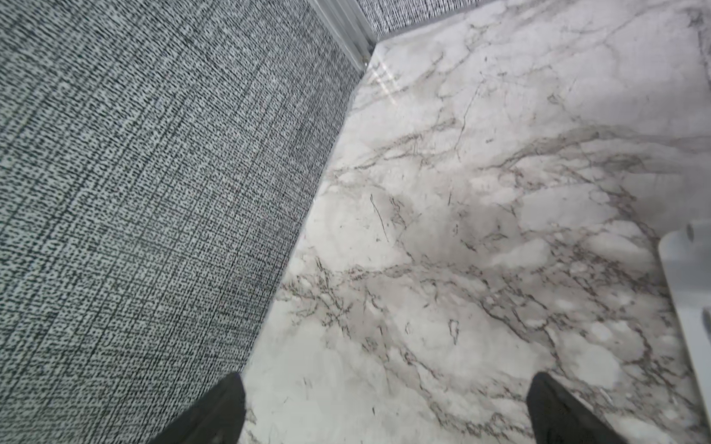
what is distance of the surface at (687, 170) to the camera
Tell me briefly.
Approximately 0.160 m.
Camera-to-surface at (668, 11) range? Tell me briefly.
I'd say 0.201 m.
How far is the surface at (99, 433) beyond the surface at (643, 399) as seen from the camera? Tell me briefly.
Looks like 0.159 m.
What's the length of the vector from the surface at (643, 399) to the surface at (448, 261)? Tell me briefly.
About 0.130 m, straight-line.
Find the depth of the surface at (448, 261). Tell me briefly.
It's 0.228 m away.
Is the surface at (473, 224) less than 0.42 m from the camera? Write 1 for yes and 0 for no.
1
